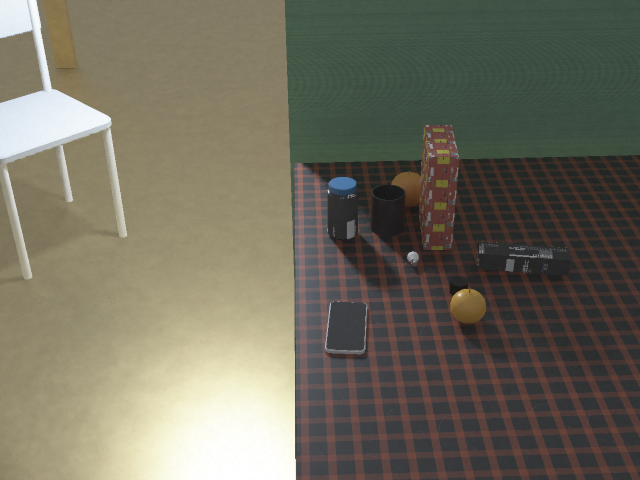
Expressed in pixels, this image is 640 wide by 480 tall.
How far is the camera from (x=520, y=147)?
2182 millimetres

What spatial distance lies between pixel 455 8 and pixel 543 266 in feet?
2.250

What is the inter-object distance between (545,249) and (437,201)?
0.237m

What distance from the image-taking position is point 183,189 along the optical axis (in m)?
3.382

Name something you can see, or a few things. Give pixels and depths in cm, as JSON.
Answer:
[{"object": "phone", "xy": [346, 328], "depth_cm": 153.2}, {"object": "box", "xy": [438, 187], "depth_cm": 168.9}]

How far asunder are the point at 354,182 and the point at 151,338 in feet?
3.540

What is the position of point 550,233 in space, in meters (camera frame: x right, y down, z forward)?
(0.499, -0.014, 1.820)

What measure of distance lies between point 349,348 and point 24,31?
202.2 cm

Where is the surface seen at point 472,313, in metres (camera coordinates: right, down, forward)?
(0.275, 0.133, 1.518)

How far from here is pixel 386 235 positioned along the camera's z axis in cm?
181.6

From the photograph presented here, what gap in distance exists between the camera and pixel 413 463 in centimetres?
126.3

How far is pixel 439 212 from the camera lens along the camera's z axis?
1.720 meters

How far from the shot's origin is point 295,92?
6.840 ft

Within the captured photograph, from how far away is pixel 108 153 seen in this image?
2.893 metres

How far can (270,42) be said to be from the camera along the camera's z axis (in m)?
4.912

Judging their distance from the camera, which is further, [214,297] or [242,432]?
[214,297]

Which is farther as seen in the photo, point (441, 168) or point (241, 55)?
point (241, 55)

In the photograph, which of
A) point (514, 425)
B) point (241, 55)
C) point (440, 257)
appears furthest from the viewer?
point (241, 55)
